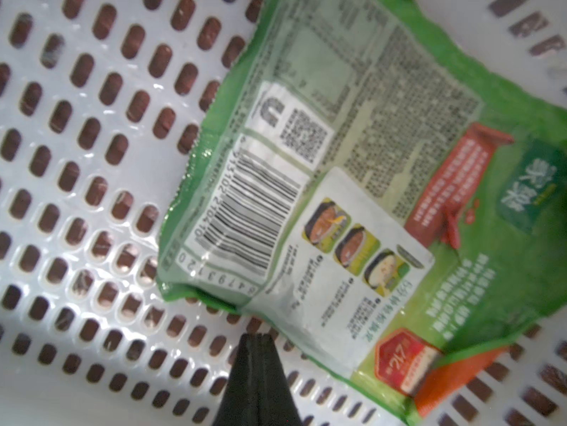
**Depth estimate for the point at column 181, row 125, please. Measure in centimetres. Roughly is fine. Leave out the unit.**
8

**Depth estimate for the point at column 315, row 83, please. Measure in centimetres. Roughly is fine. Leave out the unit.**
7

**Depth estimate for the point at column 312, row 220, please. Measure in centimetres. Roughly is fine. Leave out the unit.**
9

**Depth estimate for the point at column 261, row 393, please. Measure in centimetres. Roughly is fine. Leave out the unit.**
7

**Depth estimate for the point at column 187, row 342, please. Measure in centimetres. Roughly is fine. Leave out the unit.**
10

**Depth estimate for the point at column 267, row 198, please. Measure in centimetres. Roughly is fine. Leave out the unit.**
8

